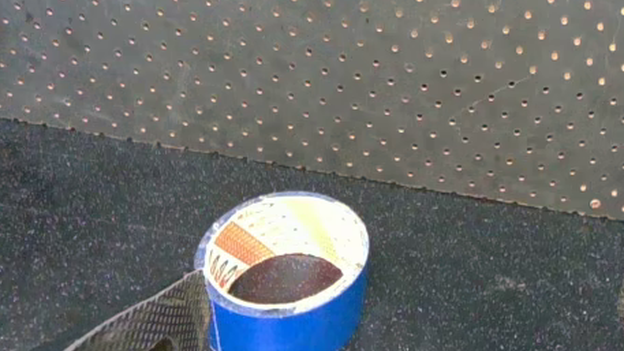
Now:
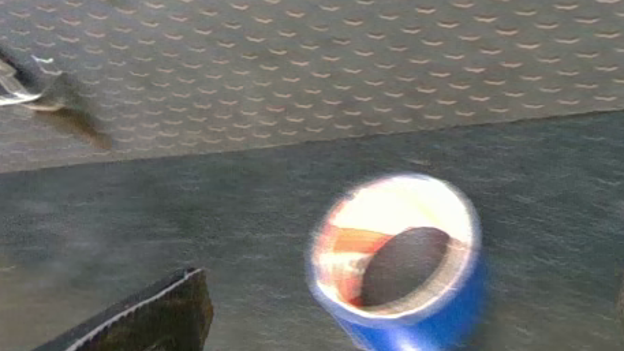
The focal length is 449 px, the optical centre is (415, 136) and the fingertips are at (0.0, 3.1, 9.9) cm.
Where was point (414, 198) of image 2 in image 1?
[314, 217]
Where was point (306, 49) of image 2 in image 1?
[253, 62]
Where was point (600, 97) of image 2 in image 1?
[494, 186]
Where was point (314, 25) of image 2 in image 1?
[271, 43]
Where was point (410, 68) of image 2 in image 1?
[343, 111]
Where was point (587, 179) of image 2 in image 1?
[471, 249]
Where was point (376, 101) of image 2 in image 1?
[299, 133]
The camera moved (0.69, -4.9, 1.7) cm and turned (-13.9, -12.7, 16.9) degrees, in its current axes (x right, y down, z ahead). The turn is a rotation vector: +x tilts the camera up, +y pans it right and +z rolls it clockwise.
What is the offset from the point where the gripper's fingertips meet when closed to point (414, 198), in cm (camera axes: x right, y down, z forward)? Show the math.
In image 1: (314, 217)
Lens distortion: small
Corrected for the turn = (314, 217) rotated by (13.9, 12.7, -16.9) degrees = (426, 118)
Shift in y = 118 − 198 = -80 px
Pixels from centre = 118 − 136 = -18 px
Depth = (focal length × move down − pixels from centre × move ahead) ÷ shift = (449 × (-4.9) − (-18) × 1.7) ÷ (-80) = (-2200.1 − (-30.6)) ÷ (-80) = -2169.5 ÷ (-80) = 27.1 cm
Right of the camera = (x − centre x) × depth ÷ focal length = (414 − 415) × 27.1 ÷ 449 = -0.1 cm
Down from the camera = (y − centre y) × depth ÷ focal length = (198 − 136) × 27.1 ÷ 449 = 3.7 cm
Offset = (right, down, depth) − fingertips = (-0.1, 3.7, 27.1) − (0.0, 3.1, 9.9) = (-0.1, 0.6, 17.2) cm
If I closed now, would that point be between the fingertips? no
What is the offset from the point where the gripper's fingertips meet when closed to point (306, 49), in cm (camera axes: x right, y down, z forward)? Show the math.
In image 1: (253, 62)
Lens distortion: small
Corrected for the turn = (253, 62) rotated by (13.9, 12.7, -16.9) degrees = (322, -10)
Shift in y = -10 − 49 = -59 px
Pixels from centre = -10 − 136 = -146 px
Depth = (focal length × move down − pixels from centre × move ahead) ÷ shift = (449 × (-4.9) − (-146) × 1.7) ÷ (-59) = (-2200.1 − (-248.2)) ÷ (-59) = -1951.9 ÷ (-59) = 33.1 cm
Right of the camera = (x − centre x) × depth ÷ focal length = (306 − 415) × 33.1 ÷ 449 = -8.0 cm
Down from the camera = (y − centre y) × depth ÷ focal length = (49 − 136) × 33.1 ÷ 449 = -6.4 cm
Offset = (right, down, depth) − fingertips = (-8.0, -6.4, 33.1) − (0.0, 3.1, 9.9) = (-8.0, -9.5, 23.2) cm
If I closed now, would that point be between the fingertips? no
